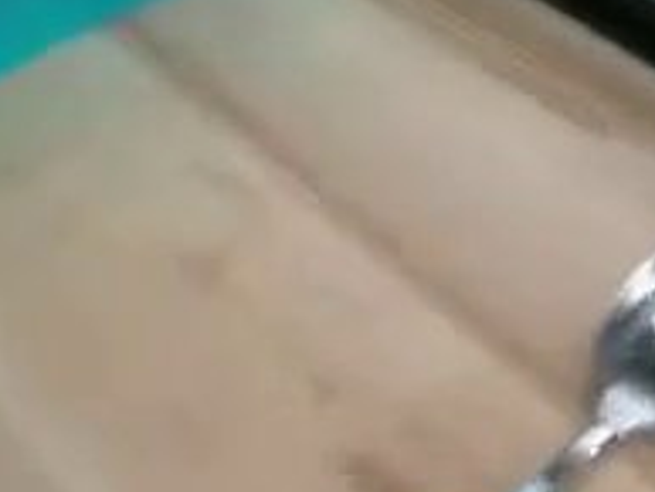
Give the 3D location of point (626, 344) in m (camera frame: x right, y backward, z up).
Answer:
(0.062, -0.225, -0.021)

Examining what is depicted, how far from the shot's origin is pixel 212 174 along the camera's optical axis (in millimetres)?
290

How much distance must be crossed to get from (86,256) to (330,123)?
7.4 cm

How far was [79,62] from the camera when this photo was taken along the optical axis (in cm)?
32.7

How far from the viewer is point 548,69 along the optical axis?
307 millimetres

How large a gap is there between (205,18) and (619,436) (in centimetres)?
18.1

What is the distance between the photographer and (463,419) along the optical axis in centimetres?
23.1

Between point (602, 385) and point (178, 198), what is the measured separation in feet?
0.388

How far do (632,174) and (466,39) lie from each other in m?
0.069

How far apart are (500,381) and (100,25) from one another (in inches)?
6.66

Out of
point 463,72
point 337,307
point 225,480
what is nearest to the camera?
point 225,480

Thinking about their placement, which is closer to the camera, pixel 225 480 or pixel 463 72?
pixel 225 480

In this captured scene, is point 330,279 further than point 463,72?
No

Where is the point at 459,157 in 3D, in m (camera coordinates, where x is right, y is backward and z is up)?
(0.035, -0.286, 0.022)

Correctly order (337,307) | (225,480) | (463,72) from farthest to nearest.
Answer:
(463,72)
(337,307)
(225,480)

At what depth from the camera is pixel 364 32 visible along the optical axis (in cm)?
32.6

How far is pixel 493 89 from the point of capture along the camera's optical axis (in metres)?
0.304

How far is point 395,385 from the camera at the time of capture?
23.9 centimetres

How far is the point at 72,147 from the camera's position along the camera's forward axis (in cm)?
30.2

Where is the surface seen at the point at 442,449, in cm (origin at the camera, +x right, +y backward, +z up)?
(2.4, -22.7, -4.3)

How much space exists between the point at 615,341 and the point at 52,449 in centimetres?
12.2

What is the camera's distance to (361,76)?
312 millimetres
